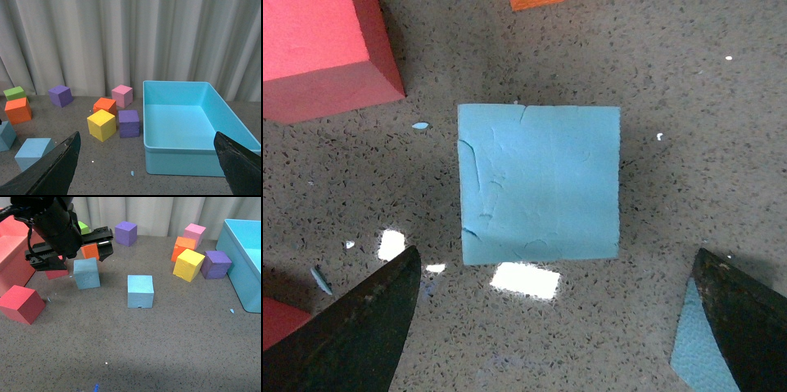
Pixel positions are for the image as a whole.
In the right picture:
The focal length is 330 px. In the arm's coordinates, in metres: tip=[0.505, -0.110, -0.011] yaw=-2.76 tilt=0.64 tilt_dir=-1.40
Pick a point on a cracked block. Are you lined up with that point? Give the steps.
Cracked block: at (539, 193)
Spot straight below the gripper: (542, 255)
Offset right in the image ≈ -0.001 m
Offset up in the image ≈ 0.023 m
Image right, in the arm's axes = (cos(yaw), sin(yaw)) = (cos(-2.76), sin(-2.76)) = (-0.928, -0.372)
Image up, in the arm's axes = (-sin(yaw), cos(yaw)) = (0.372, -0.928)
Move = offset right * image right + offset up * image up = -0.001 * (-0.928, -0.372) + 0.023 * (0.372, -0.928) = (0.009, -0.021) m
Target = tip + move = (0.505, -0.110) + (0.009, -0.021) = (0.514, -0.131) m
Length of the move = sqrt(0.009^2 + (-0.021)^2) = 0.023 m
Lined up (within 0.02 m)? 0.023 >= 0.02, so no
